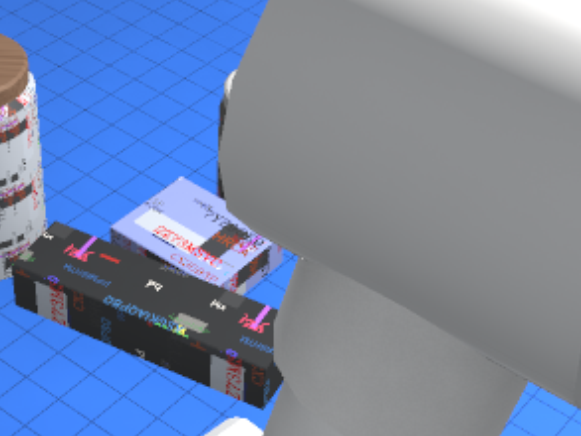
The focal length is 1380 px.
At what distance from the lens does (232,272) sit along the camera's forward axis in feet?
2.97

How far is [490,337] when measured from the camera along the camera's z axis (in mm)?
296

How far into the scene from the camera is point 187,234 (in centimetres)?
93.2

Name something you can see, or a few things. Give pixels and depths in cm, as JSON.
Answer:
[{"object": "box", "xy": [197, 238], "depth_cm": 92.9}]

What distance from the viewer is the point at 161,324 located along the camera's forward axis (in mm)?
853

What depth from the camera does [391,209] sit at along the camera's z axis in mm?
293

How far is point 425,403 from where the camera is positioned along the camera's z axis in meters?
0.33

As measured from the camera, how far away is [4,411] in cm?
84.3

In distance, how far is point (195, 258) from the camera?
3.000 feet
